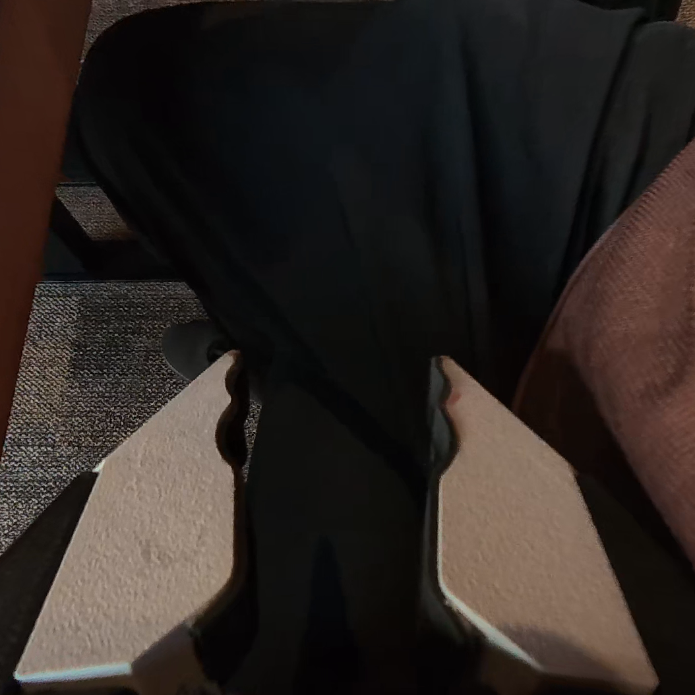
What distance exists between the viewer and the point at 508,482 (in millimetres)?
88

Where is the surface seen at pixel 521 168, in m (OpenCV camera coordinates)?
(0.068, -0.067, 0.215)

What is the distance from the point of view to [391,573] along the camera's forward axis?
16.5cm

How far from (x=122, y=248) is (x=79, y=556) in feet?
2.919

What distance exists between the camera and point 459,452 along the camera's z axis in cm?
9.5

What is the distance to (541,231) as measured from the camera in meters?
0.210

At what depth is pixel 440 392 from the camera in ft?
0.402

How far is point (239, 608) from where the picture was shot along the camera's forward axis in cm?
6.8

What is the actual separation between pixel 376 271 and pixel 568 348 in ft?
0.267

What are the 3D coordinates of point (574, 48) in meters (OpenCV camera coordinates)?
(0.092, -0.118, 0.231)

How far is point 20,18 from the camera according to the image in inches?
5.51

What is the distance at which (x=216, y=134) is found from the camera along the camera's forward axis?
0.242 m

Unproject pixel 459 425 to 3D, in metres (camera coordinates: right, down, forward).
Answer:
(0.022, 0.016, 0.102)

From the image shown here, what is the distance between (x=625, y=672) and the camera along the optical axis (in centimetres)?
5.9
